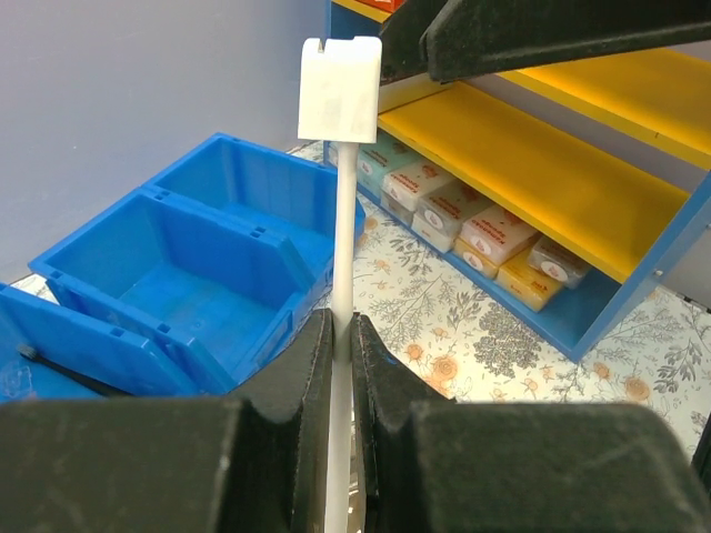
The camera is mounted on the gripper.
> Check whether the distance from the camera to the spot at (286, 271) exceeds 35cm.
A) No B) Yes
B
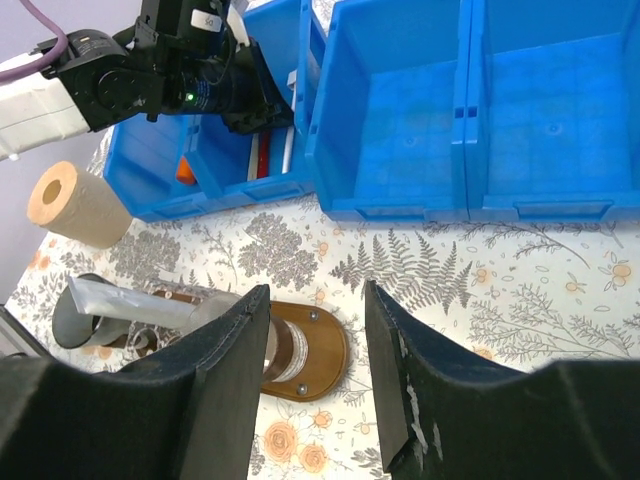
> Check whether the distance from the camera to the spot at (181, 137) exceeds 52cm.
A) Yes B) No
A
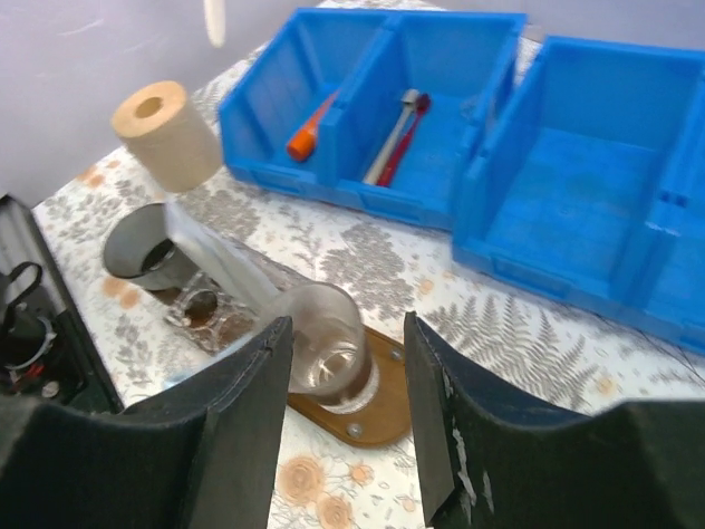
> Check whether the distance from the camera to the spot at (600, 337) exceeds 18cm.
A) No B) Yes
B
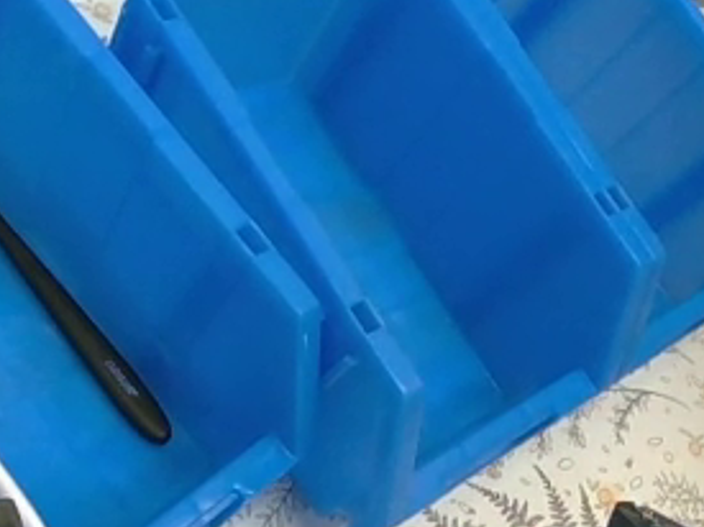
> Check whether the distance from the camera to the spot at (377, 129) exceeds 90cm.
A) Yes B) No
B
